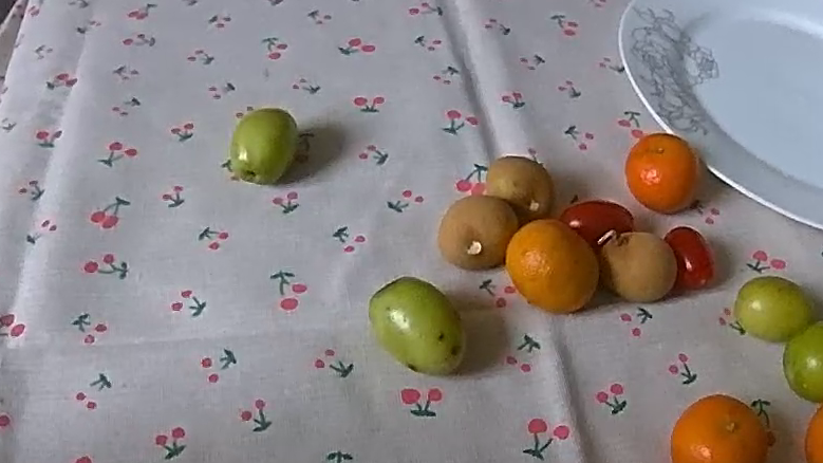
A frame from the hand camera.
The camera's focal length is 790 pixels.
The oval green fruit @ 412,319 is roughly 1.4 inches across.
